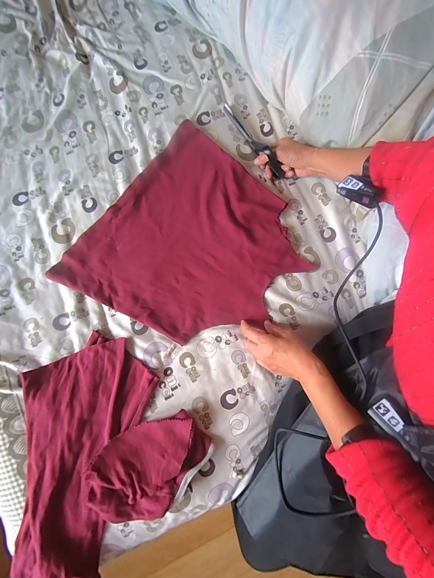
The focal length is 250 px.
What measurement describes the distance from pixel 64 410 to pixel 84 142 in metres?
0.594

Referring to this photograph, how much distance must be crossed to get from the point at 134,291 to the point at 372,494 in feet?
1.590

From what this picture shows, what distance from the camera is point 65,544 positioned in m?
0.428

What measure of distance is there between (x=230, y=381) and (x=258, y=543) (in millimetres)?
264

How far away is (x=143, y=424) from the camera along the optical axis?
18.22 inches

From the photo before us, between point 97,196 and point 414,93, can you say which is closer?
point 414,93

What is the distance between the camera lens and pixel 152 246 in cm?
54.7

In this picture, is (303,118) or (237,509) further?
(303,118)

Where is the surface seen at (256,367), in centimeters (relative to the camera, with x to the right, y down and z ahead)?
(7.9, 15.9, 50.2)

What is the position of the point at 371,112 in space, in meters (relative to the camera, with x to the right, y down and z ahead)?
(0.263, -0.301, 0.424)

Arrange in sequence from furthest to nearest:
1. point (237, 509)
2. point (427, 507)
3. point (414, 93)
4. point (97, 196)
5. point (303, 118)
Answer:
point (97, 196) > point (303, 118) > point (237, 509) > point (414, 93) > point (427, 507)

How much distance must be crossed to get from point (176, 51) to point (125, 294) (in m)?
0.630

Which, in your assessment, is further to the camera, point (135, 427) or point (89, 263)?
point (89, 263)

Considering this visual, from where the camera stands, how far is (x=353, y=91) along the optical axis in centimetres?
42.3

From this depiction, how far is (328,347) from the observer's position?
0.450m

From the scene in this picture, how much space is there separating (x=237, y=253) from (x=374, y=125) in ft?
1.081

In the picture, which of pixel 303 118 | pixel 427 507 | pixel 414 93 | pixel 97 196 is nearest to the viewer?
pixel 427 507

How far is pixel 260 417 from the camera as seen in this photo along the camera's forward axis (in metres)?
0.494

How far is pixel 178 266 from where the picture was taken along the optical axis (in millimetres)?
538

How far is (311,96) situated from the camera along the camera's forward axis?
0.469m

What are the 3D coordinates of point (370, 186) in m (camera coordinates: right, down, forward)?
(0.248, -0.166, 0.403)

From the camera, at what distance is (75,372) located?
0.482 metres

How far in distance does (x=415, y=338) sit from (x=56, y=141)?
78.7 centimetres
